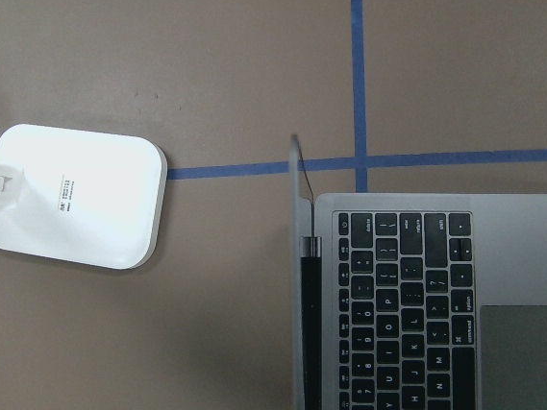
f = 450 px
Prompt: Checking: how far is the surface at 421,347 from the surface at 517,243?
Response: 110 mm

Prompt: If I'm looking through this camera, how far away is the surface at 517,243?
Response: 349 mm

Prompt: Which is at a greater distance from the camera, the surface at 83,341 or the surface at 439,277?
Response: the surface at 83,341

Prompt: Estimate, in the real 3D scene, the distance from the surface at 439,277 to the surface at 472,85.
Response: 161 mm

